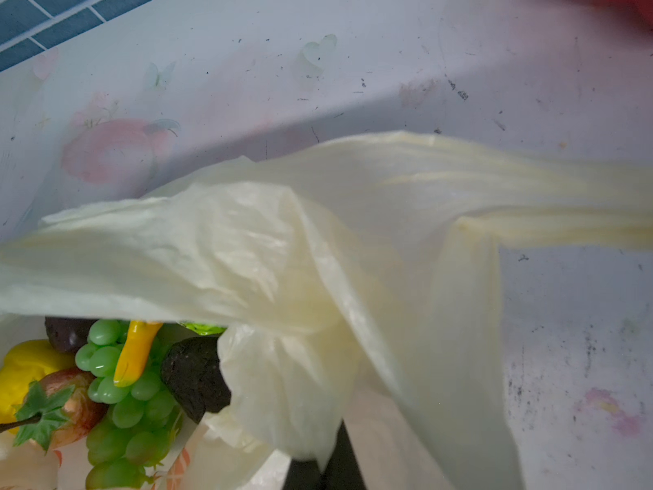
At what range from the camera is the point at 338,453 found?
2.70 inches

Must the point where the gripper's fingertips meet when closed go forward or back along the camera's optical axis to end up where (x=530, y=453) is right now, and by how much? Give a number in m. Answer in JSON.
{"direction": "forward", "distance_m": 0.071}

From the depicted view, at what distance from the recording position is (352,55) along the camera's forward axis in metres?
0.258

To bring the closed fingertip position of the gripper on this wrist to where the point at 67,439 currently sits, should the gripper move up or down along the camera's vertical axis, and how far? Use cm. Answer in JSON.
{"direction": "down", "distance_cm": 9.0}

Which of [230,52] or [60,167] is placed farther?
[60,167]

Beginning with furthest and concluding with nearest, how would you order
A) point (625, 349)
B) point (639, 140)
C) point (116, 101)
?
1. point (116, 101)
2. point (639, 140)
3. point (625, 349)

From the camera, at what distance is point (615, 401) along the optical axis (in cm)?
16.1

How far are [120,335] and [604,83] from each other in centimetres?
38.9

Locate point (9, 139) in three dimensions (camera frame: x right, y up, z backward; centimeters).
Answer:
(-46.7, 14.4, -38.8)

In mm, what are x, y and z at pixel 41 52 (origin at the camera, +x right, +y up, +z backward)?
(-440, 276, -412)

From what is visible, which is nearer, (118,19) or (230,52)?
(230,52)

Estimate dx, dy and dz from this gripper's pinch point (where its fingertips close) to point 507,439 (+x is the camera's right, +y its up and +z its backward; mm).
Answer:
(113, -57, -74)

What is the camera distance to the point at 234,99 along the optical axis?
0.285m

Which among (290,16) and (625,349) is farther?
(290,16)

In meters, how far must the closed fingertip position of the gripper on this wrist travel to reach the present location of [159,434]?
0.171

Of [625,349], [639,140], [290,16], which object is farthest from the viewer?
[290,16]

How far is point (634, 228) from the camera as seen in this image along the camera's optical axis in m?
0.176

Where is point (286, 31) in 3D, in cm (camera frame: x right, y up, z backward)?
(-4.1, 20.4, -28.6)

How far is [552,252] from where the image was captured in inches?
7.27

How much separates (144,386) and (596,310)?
301 mm

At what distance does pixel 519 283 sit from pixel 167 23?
460mm

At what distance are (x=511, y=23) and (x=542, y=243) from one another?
0.165 meters

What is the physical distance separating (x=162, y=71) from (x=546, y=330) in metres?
0.440

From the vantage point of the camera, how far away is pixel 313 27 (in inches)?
10.93

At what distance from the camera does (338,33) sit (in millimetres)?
268

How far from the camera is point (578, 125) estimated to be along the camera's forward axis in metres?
0.198

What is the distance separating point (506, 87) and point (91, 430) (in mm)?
409
